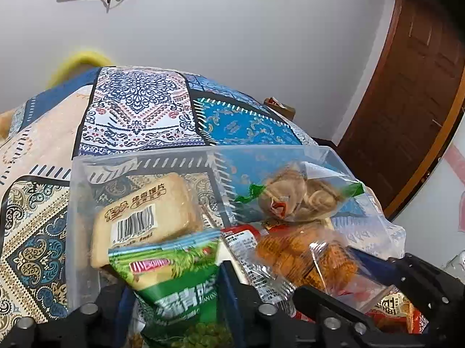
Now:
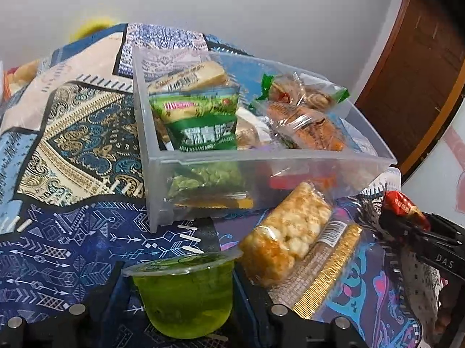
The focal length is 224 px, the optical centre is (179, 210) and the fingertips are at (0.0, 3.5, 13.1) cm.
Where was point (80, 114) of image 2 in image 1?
[37, 222]
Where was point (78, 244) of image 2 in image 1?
out of view
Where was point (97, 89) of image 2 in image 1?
[55, 183]
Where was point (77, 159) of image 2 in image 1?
[37, 294]
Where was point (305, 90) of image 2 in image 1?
[308, 185]
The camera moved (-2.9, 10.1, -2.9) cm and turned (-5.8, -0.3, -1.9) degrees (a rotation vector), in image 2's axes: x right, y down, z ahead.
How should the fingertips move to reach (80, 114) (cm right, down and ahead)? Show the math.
Match in image 1: (37, 222)
Lens distortion: too large to triangulate
Depth by eye ≈ 22.6 cm
Right of the camera ≈ -11.7 cm
Down from the camera ≈ -11.2 cm
From the fingertips = (right, down, depth) - fingertips = (-11.7, -11.2, 22.6) - (0.0, 3.5, 13.1) = (-11.7, -14.7, 9.5) cm
Between the fingers? no
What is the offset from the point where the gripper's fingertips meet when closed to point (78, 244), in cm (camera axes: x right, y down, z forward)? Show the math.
Match in image 1: out of view, so can't triangulate
Depth by eye ≈ 14.3 cm
Right of the camera ≈ -7.1 cm
Down from the camera ≈ 2.4 cm
From the fingertips = (right, down, depth) - fingertips = (-7.1, 2.4, 14.3) - (0.0, 3.5, 13.1) = (-7.1, -1.1, 1.2) cm
Between the fingers? no
